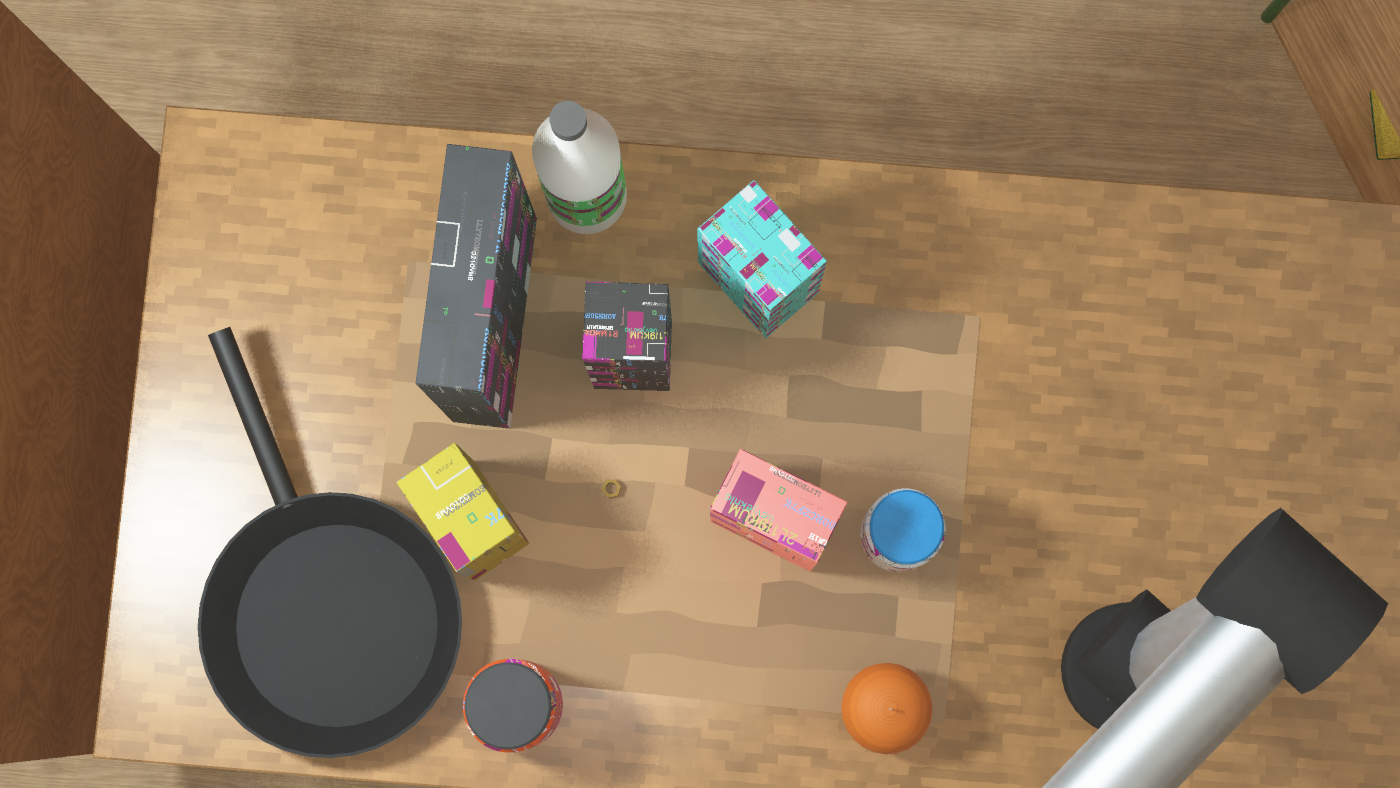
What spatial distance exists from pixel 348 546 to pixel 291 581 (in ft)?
0.201

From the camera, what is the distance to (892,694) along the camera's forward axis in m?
2.091

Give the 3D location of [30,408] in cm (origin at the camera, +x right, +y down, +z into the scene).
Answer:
(-60.6, 1.3, 212.7)

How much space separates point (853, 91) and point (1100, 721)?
3.651ft

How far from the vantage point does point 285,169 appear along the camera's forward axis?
7.309 ft

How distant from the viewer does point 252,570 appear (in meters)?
2.175

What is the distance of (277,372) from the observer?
86.77 inches

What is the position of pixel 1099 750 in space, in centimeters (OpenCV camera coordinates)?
(29.5, 26.4, 173.8)

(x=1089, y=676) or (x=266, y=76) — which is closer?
(x=1089, y=676)

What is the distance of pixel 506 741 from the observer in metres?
2.038

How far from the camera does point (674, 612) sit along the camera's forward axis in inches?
85.60

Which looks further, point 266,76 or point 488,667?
point 266,76

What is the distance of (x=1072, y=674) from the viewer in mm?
2132

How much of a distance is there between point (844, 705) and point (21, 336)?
803 mm

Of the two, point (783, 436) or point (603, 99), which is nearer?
point (783, 436)

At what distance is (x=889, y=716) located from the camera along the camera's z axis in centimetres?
208.7

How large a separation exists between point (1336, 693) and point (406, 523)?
868 mm
